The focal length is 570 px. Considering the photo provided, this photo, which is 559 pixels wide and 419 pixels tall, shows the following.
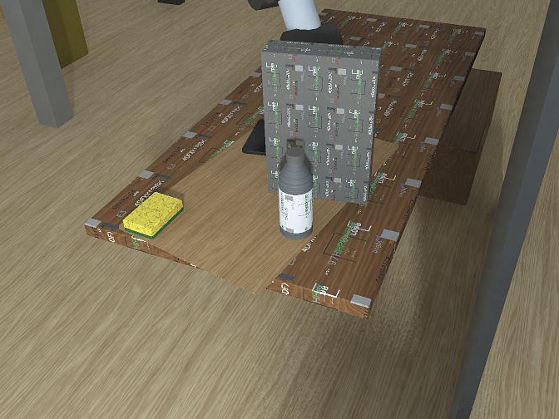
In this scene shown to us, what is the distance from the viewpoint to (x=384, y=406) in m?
1.448

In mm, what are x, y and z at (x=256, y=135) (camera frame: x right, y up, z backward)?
(-50, 162, -1255)

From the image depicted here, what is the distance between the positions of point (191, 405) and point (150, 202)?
66.8 cm

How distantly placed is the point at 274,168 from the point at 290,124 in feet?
0.335

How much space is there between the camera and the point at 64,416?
4.769 ft

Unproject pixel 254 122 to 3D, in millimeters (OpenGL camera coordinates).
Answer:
(-57, 201, -1320)

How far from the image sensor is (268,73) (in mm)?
947

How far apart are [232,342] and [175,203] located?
705mm

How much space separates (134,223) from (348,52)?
0.465 m

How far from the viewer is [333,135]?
3.242 feet

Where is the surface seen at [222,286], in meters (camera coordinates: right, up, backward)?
(-0.180, -0.243, -1.803)

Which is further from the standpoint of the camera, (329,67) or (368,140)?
(368,140)

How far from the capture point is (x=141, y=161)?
7.858ft

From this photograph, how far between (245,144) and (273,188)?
7.15 inches

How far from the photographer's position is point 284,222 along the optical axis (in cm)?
97.3

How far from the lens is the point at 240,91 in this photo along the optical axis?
1449mm

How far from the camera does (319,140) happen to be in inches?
39.38

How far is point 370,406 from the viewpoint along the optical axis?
57.05 inches

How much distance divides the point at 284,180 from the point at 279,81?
169mm

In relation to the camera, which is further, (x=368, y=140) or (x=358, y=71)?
(x=368, y=140)
